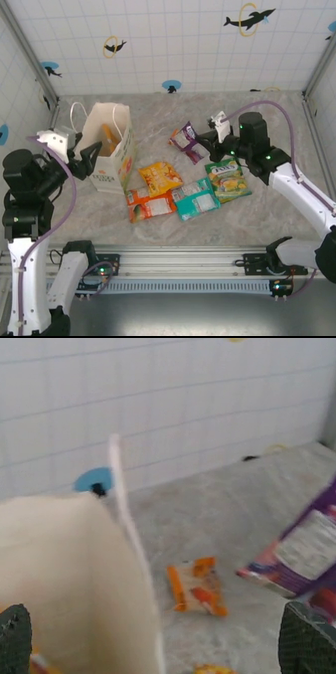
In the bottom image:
Hey, how wide's the small orange packet located at x=196, y=587?
Roughly 73 mm.
The paper bag located at x=62, y=579 or the small orange packet located at x=196, y=587, which one's closer?
The paper bag.
